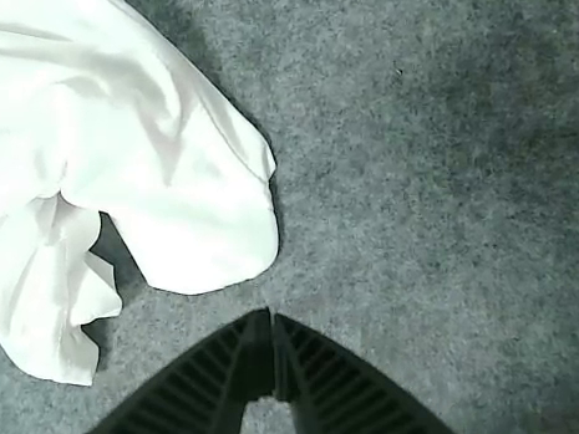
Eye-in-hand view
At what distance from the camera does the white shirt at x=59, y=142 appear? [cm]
Close to 21.9 cm.

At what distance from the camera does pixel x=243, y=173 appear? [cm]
Close to 25.1 cm.

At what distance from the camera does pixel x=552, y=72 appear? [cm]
Close to 23.9 cm.

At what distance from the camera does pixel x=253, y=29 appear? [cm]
Close to 26.2 cm.

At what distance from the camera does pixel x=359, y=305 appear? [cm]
Close to 25.4 cm.

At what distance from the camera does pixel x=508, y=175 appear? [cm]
Close to 24.2 cm.

